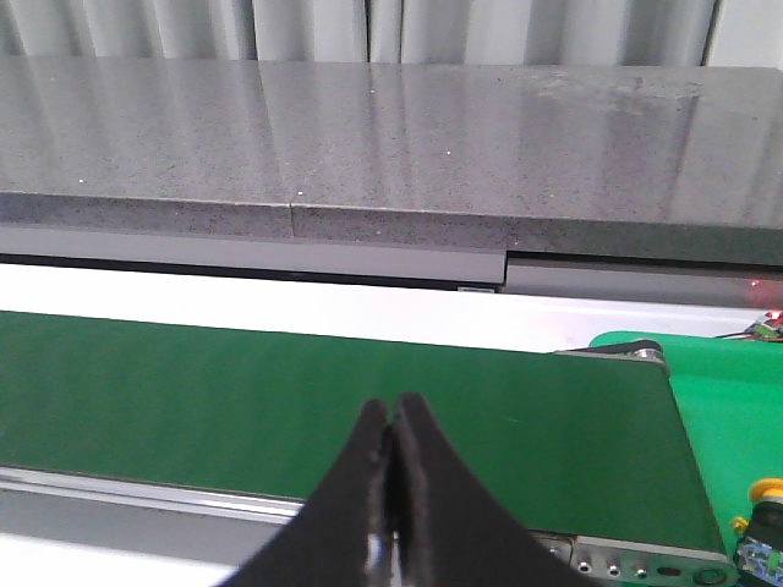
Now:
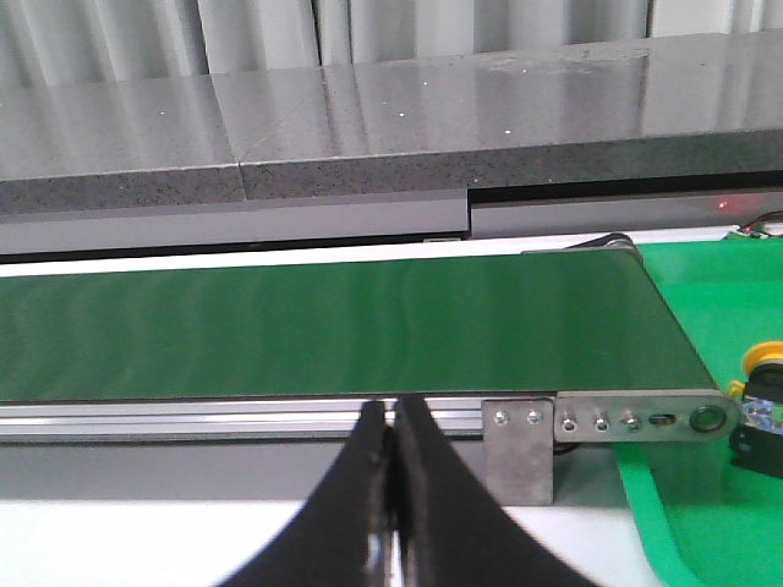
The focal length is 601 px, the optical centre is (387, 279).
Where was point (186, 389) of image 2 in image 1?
[242, 482]
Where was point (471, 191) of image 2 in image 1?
[510, 252]
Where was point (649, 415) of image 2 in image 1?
[657, 567]
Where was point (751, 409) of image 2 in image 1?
[750, 551]
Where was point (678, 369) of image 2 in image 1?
[688, 524]
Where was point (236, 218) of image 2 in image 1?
[281, 249]
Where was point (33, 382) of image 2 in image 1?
[106, 453]
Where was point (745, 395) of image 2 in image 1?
[747, 535]
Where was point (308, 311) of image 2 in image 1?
[352, 399]
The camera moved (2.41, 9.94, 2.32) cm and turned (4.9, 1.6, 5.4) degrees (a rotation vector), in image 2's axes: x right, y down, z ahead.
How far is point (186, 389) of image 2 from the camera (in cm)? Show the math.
Same point in image 1: (242, 482)
Lens distortion: small
Corrected for the turn = (242, 482) rotated by (-4.9, -1.6, -5.4) degrees = (242, 557)
Disparity in y = 557 - 389 = 168 px
Pixels from centre = 557 - 279 = 278 px
Depth = (focal length * move down - pixels from centre * move ahead) / disparity = (601 * 9.94 - 278 * 2.32) / 168 = (5973.94 - 644.96) / 168 = 5328.98 / 168 = 31.7 cm
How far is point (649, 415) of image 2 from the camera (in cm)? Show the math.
Same point in image 1: (657, 567)
Lens distortion: small
Corrected for the turn = (657, 567) rotated by (-4.9, -1.6, -5.4) degrees = (677, 601)
Disparity in y = 601 - 415 = 186 px
Pixels from centre = 601 - 279 = 322 px
Depth = (focal length * move down - pixels from centre * move ahead) / disparity = (601 * 9.94 - 322 * 2.32) / 186 = (5973.94 - 747.04) / 186 = 5226.9 / 186 = 28.1 cm
